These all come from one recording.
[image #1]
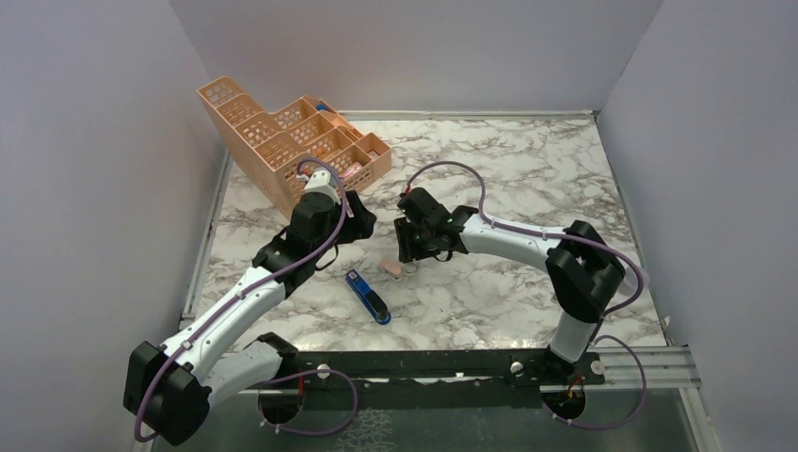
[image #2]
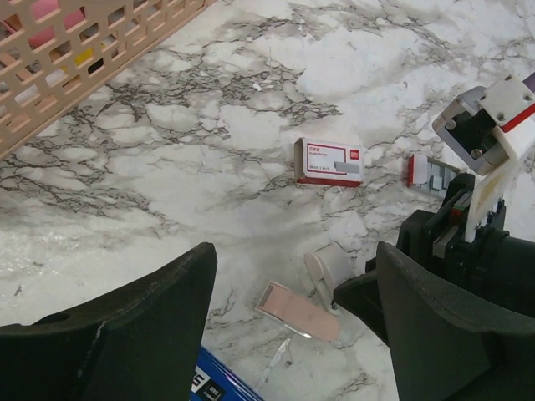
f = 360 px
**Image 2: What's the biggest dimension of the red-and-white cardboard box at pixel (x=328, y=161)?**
~69 millimeters

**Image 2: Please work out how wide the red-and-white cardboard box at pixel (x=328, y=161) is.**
~41 millimeters

